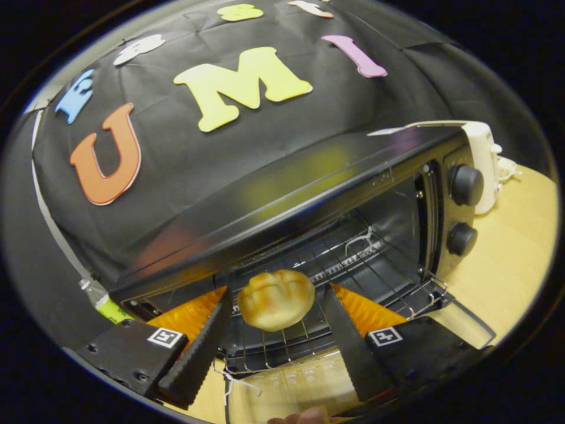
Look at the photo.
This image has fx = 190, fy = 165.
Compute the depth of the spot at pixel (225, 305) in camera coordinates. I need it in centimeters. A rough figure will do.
12 cm

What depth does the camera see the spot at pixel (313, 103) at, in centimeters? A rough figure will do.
43 cm

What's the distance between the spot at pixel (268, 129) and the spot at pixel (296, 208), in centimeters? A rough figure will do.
41 cm

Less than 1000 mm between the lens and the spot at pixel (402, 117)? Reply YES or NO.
YES

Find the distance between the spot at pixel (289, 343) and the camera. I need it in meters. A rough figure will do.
0.18 m

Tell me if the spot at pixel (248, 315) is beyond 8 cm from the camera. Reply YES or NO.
YES

